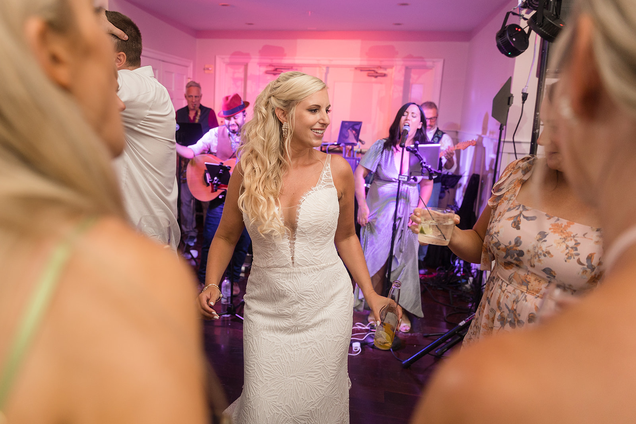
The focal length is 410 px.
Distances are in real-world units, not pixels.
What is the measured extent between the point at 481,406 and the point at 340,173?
1.76m

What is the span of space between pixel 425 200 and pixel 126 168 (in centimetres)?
304

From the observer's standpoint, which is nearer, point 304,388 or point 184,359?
point 184,359

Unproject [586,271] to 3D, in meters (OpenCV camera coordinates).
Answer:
(0.88, 0.19, 1.34)

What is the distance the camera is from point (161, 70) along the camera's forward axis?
7727 mm

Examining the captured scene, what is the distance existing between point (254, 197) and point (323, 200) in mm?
332

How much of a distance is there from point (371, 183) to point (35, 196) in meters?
3.78

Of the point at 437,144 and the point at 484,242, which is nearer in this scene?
the point at 484,242

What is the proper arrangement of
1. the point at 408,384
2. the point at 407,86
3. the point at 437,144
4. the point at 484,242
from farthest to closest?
the point at 407,86, the point at 437,144, the point at 408,384, the point at 484,242

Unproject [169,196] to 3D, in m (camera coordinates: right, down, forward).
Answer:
(-0.83, -0.09, 2.27)

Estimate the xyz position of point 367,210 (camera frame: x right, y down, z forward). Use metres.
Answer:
(0.49, -0.01, 4.00)

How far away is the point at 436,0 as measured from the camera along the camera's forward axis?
5.76 metres

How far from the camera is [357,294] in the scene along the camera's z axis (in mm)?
4066

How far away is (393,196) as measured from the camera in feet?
12.9

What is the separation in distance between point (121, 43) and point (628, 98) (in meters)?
2.43

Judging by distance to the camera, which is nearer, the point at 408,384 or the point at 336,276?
the point at 336,276

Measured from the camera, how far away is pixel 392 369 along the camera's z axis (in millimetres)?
3098

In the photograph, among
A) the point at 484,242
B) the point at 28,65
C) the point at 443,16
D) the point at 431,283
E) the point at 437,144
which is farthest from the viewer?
the point at 443,16

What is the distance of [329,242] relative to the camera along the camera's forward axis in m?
2.02

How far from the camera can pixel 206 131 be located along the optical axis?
6.59 m

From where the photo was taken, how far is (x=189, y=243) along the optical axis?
6051mm

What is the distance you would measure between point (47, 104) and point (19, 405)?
11.0 inches

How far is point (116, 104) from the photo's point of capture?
1.82 ft
